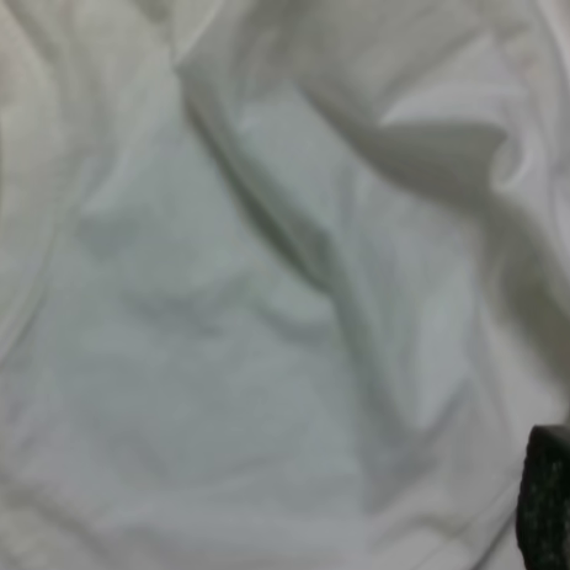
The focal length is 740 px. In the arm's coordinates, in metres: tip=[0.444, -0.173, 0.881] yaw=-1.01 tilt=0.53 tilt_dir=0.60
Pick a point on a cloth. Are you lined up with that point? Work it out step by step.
Cloth: at (240, 310)
Where the gripper would land: (234, 443)
Error right in the image ≈ 0.003 m
Error up in the image ≈ 0.048 m
Image right, in the arm's axes = (cos(yaw), sin(yaw)) = (cos(-1.01), sin(-1.01)) = (0.532, -0.847)
Image up, in the arm's axes = (-sin(yaw), cos(yaw)) = (0.847, 0.532)
Move = error right × image right + error up × image up = 0.003 × (0.532, -0.847) + 0.048 × (0.847, 0.532) = (0.042, 0.023) m
Target = tip + move = (0.444, -0.173) + (0.042, 0.023) = (0.486, -0.150) m
Length of the move = √(0.042² + 0.023²) = 0.048 m
Lined up (within 0.02 m)? 0.048 ≥ 0.02, so no
